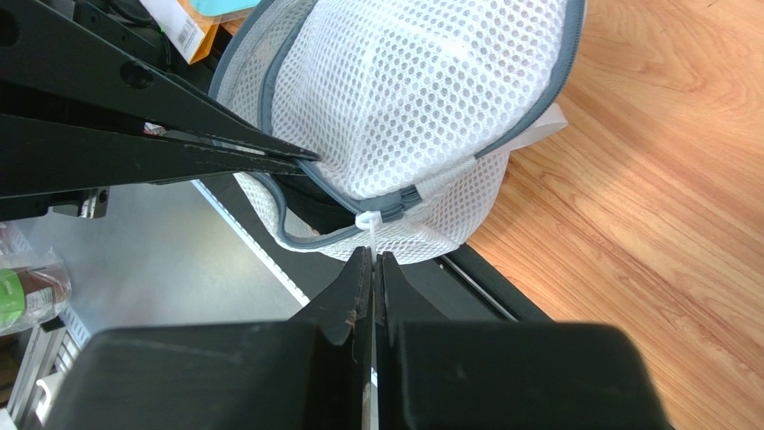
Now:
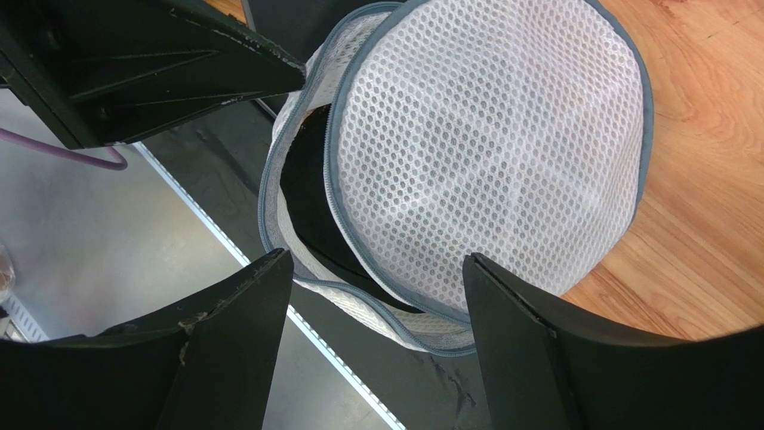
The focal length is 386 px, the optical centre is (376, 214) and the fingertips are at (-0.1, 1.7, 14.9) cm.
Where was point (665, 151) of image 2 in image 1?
[674, 123]
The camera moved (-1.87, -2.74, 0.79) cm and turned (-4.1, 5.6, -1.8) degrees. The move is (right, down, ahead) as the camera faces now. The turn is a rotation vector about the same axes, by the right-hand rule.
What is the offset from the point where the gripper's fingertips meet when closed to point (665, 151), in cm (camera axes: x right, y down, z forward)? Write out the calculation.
In image 1: (674, 123)
Lens distortion: small
Without the rotation = (674, 123) rotated by (4.1, -5.6, 1.8) degrees = (625, 109)
Shift in y = 109 − 151 = -42 px
Pixels from centre = 109 − 214 = -105 px
Depth = (focal length × move down − pixels from centre × move ahead) ÷ shift = (386 × (-2.74) − (-105) × 0.79) ÷ (-42) = (-1057.64 − (-82.95)) ÷ (-42) = -974.69 ÷ (-42) = 23.2 cm
Right of the camera ≈ 17.5 cm
Down from the camera ≈ -3.8 cm
From the fingertips = (right, down, depth) − fingertips = (17.5, -3.8, 23.2) − (-0.1, 1.7, 14.9) = (17.6, -5.5, 8.3) cm
Would the fingertips close on that exact spot? no
